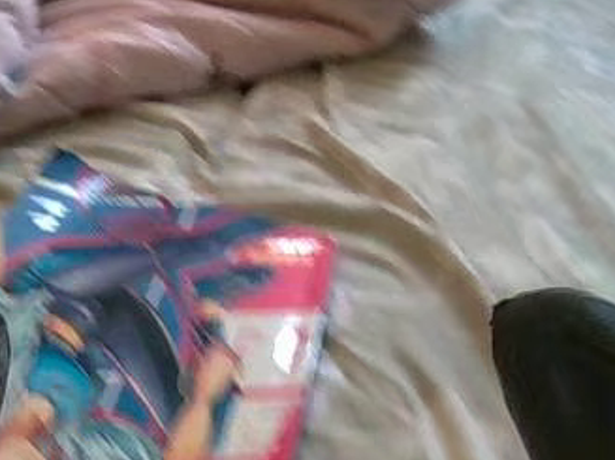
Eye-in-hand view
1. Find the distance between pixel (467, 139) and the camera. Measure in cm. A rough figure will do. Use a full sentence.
Pixel (467, 139) has a depth from the camera of 48 cm.
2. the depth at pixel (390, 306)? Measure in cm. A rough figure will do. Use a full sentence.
The camera sees pixel (390, 306) at a depth of 35 cm.
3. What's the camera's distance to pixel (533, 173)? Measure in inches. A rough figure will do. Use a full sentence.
Relative to the camera, pixel (533, 173) sits at a depth of 18 in.
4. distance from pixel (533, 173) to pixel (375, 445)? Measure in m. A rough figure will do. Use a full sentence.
Measured point to point, pixel (533, 173) and pixel (375, 445) are 0.24 m apart.
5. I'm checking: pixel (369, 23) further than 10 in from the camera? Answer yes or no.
Yes
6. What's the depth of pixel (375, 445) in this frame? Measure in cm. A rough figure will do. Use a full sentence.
Measured from the camera, pixel (375, 445) is 28 cm away.
